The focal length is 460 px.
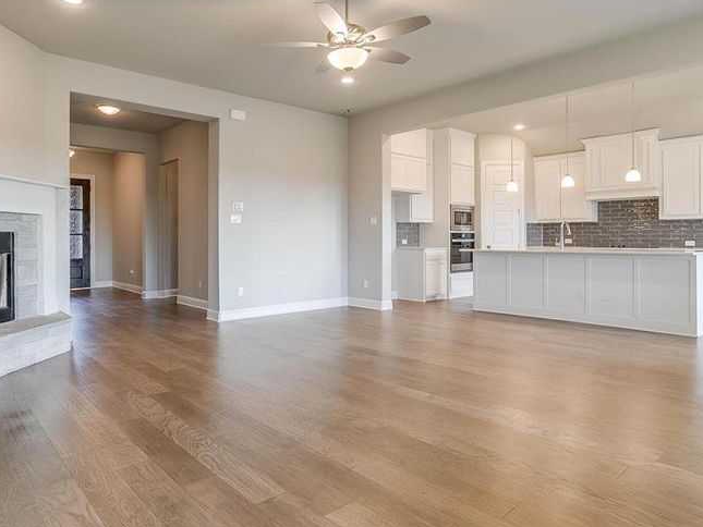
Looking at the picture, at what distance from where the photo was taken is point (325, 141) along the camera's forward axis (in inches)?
280

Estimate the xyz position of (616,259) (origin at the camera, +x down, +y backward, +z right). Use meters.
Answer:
(-0.05, -5.67, 3.12)

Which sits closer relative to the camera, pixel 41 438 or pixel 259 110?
pixel 41 438

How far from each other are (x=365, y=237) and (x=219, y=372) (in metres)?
4.01

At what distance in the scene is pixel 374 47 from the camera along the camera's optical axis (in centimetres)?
404

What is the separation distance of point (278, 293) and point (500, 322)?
3016 millimetres

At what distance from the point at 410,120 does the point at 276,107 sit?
6.25 feet

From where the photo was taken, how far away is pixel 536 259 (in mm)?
6377

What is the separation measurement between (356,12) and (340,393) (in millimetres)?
3038

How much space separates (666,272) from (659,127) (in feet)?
11.5

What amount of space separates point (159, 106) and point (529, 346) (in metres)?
4.88

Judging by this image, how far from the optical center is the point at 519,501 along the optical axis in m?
1.94

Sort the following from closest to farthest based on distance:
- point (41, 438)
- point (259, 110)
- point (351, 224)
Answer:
point (41, 438)
point (259, 110)
point (351, 224)

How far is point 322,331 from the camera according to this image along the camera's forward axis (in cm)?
531

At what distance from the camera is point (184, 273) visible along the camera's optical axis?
7482 millimetres

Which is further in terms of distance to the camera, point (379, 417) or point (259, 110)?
point (259, 110)

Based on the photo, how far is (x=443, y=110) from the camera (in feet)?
19.5

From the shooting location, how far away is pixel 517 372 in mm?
3741

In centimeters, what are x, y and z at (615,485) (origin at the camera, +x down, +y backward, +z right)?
(95, -209, 112)

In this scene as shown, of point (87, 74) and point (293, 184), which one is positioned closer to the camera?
point (87, 74)

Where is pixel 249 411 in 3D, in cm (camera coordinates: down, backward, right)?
(90, -282, -63)

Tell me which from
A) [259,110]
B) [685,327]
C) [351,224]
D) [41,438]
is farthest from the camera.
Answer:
[351,224]

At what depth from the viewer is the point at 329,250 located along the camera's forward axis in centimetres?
723
